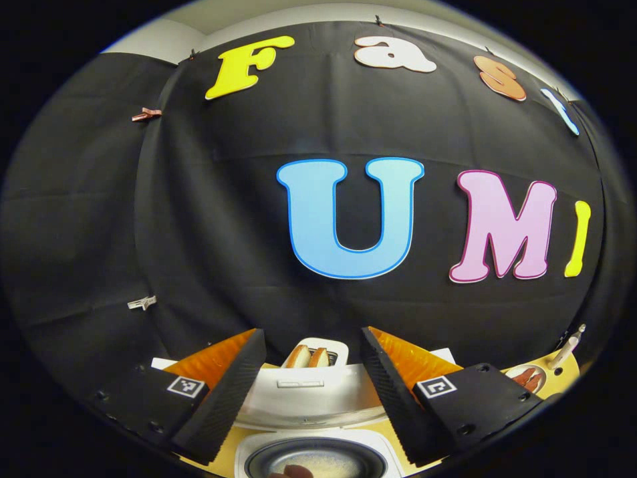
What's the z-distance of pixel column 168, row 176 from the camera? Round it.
50 cm
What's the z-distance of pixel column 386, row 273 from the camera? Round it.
45 cm
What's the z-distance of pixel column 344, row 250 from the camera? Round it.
46 cm
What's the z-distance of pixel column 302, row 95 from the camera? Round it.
40 cm
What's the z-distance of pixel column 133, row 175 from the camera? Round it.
46 cm
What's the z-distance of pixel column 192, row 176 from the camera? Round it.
49 cm
